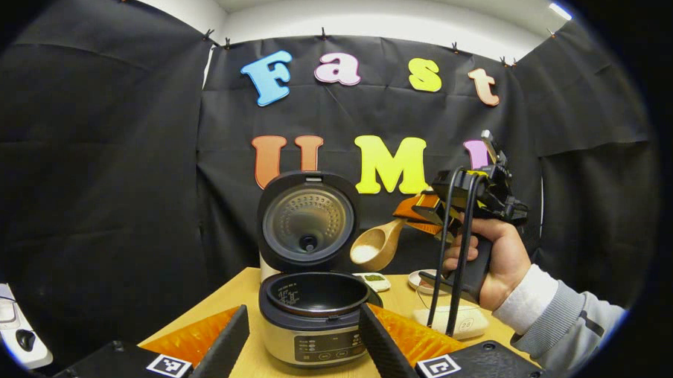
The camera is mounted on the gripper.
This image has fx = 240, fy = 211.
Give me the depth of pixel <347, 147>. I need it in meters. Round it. 0.99 m
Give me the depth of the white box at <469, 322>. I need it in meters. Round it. 0.39 m
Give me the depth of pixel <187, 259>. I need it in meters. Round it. 0.83 m
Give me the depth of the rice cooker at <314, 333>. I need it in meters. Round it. 0.28 m
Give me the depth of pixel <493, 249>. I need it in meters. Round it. 0.23 m
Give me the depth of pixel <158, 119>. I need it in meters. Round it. 0.71 m
